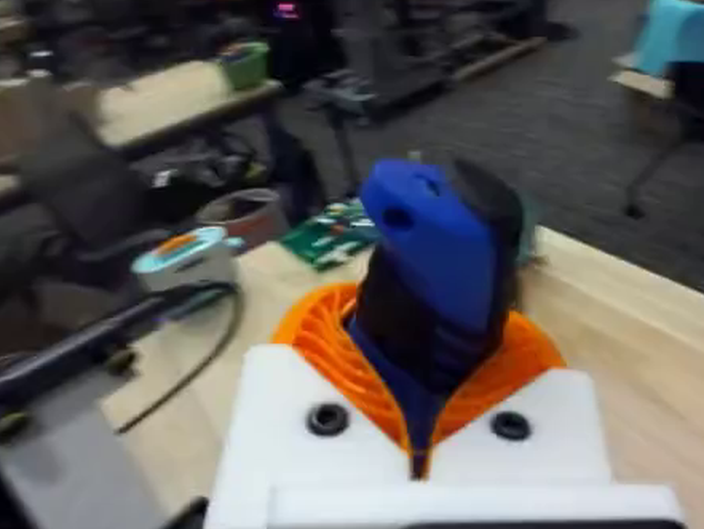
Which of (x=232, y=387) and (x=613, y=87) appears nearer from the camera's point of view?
(x=232, y=387)

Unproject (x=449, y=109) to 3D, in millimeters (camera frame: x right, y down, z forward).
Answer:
(677, -1074, 4002)

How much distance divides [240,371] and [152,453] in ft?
0.457

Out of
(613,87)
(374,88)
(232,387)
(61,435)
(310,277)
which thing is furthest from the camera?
(374,88)

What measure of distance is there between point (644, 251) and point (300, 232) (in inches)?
67.50

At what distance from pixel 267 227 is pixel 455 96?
3.382m

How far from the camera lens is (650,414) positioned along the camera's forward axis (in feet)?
1.808

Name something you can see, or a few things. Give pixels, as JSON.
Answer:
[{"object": "screwdriver", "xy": [428, 282]}]

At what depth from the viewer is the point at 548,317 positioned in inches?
27.68

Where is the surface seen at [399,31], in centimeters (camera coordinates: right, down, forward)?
(38.7, -186.5, 464.7)

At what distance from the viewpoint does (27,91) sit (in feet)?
7.510

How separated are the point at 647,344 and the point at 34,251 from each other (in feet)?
8.581

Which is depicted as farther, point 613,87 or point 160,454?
point 613,87

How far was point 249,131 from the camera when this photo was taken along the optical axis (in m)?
4.177

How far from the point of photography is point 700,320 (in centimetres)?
63.7

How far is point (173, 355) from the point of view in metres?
0.822

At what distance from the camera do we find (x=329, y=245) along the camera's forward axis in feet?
3.145

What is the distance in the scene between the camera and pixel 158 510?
356mm
